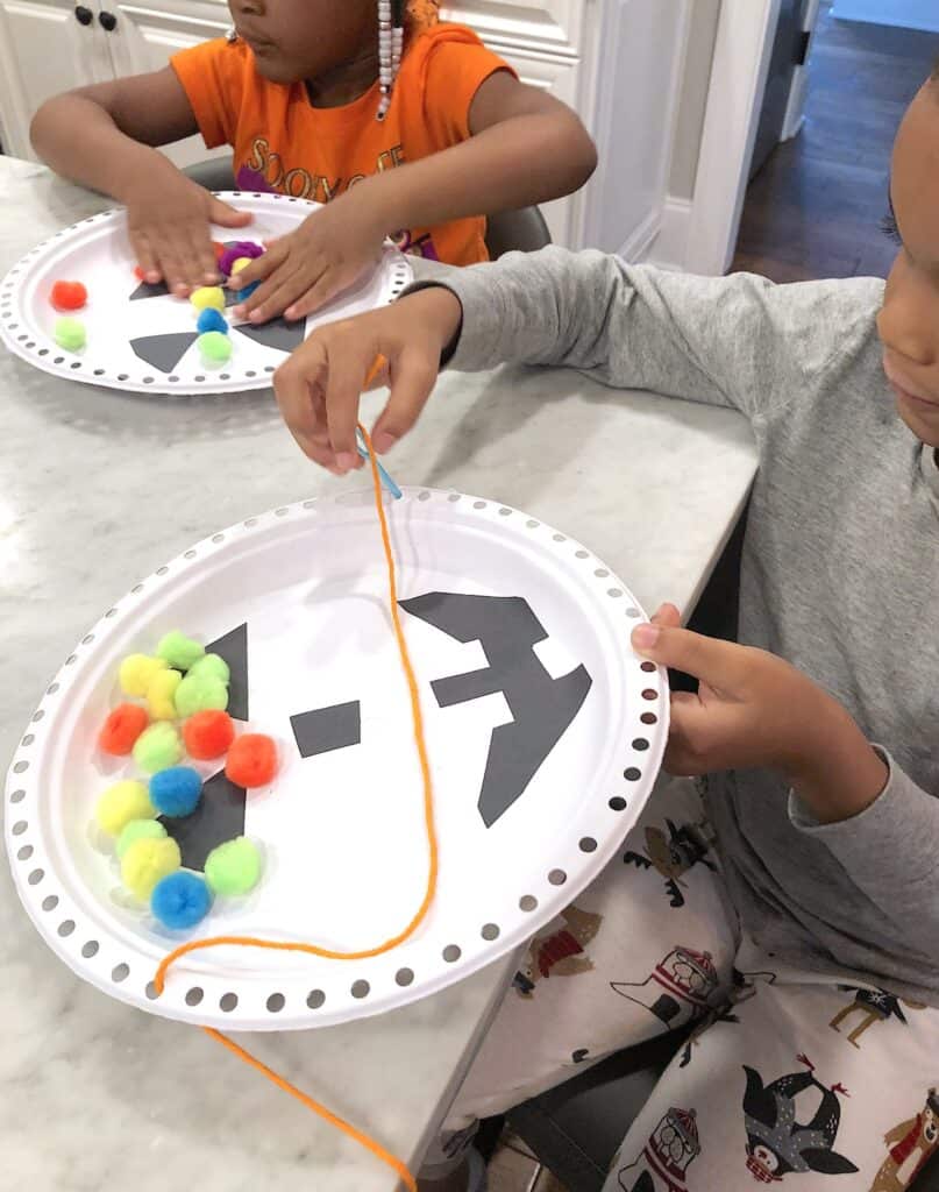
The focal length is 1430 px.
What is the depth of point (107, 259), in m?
0.729
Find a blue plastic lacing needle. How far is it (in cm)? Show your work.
Location: (381, 468)
Edges: (355, 432), (399, 499)
Size in the image = √((399 − 355)² + (499 − 432)²) = 80 px
True size ≈ 3.2 cm
Distance from the camera = focal length × true size / size in the image = 1430 × 3.2 / 80 = 57.2 cm
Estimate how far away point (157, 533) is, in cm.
57.6
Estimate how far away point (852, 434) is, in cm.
59.9
